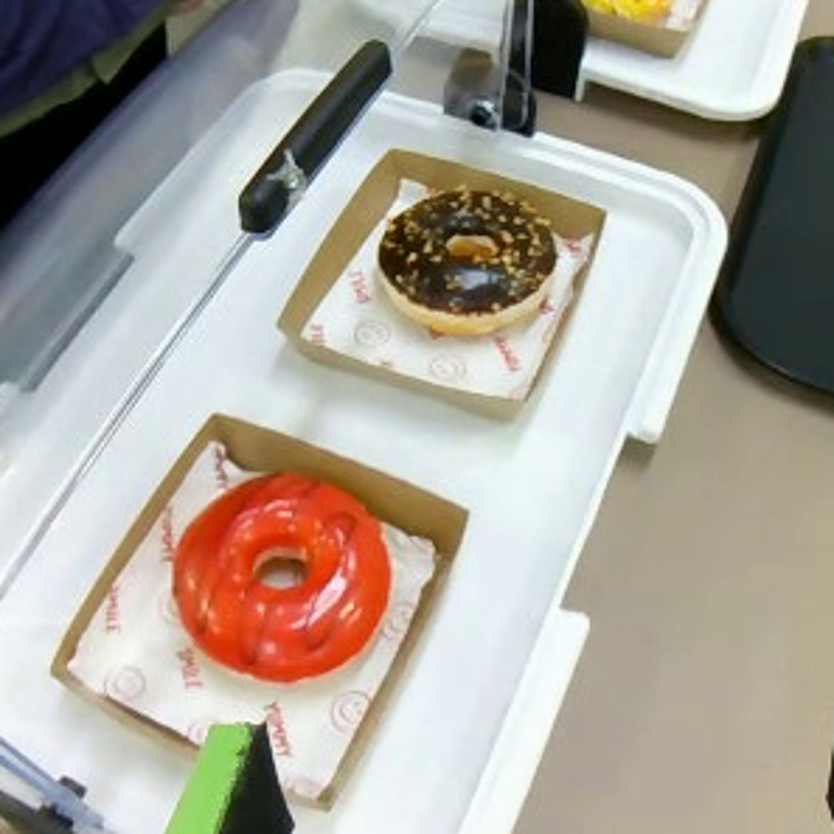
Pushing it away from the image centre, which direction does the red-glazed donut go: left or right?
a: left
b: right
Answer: a
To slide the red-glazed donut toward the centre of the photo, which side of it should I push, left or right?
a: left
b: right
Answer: a
